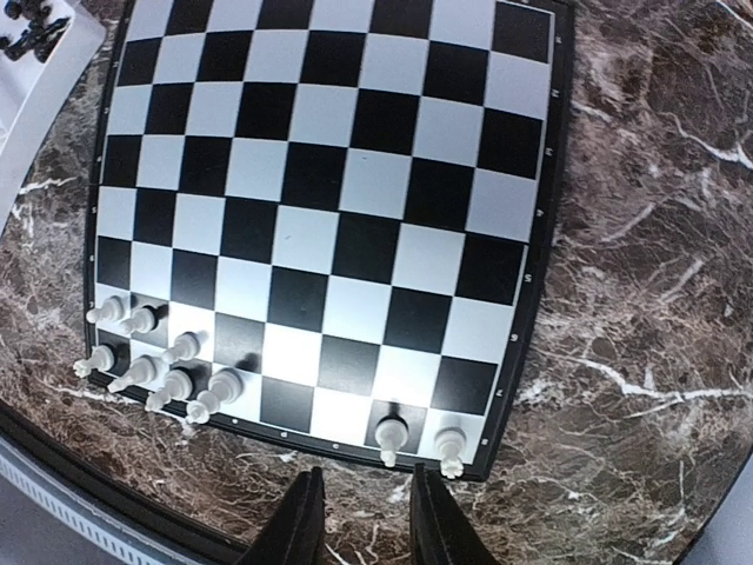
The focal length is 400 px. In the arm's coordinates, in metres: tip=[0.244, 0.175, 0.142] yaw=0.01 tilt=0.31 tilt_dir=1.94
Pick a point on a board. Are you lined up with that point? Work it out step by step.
Board: pixel (318, 177)
Spot straight below the gripper: (392, 348)
Error right in the image ≈ -0.037 m
Error up in the image ≈ 0.087 m
Image right, in the arm's axes = (cos(yaw), sin(yaw)) = (cos(0.01), sin(0.01)) = (1.000, 0.010)
Image up, in the arm's axes = (-sin(yaw), cos(yaw)) = (-0.010, 1.000)
Move = error right × image right + error up × image up = -0.037 × (1.000, 0.010) + 0.087 × (-0.010, 1.000) = (-0.038, 0.087) m
Goal = tip + move = (0.244, 0.175) + (-0.038, 0.087) = (0.206, 0.262) m
Distance to move = √((-0.038)² + 0.087²) = 0.095 m
Lined up (within 0.02 m)? 0.095 ≥ 0.02, so no
